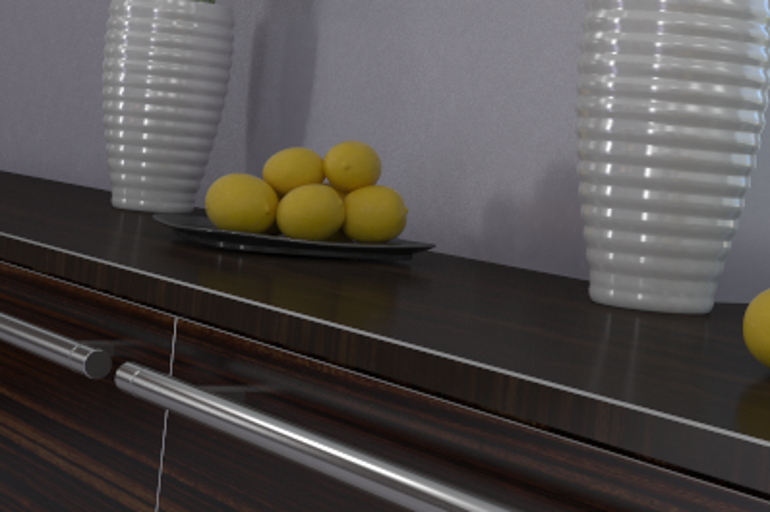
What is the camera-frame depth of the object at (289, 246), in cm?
156.1
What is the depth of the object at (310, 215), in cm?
151.9
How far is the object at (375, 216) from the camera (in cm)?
153.8
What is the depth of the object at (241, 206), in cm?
153.4
